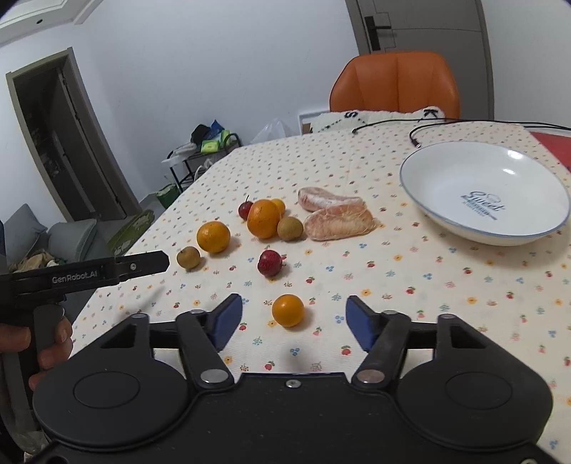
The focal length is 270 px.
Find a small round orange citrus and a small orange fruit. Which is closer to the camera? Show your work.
Small round orange citrus: at (264, 216), depth: about 28.6 cm
Small orange fruit: at (288, 306), depth: about 19.5 cm
Depths: 19.5 < 28.6
Closer: small orange fruit
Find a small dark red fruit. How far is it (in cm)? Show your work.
Position in the image: (270, 265)
Opposite edges: (265, 276), (274, 251)
Size in the image = sqrt((274 - 265)^2 + (276 - 251)^2) = 27 px
Actual size: about 2.5 cm
Depth = focal length * actual size / size in the image = 270 * 2.5 / 27 = 25.0 cm
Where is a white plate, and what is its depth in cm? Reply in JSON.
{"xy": [488, 193], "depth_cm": 25.1}
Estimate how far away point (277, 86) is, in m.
1.620
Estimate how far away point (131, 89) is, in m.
1.820
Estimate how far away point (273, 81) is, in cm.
159.8
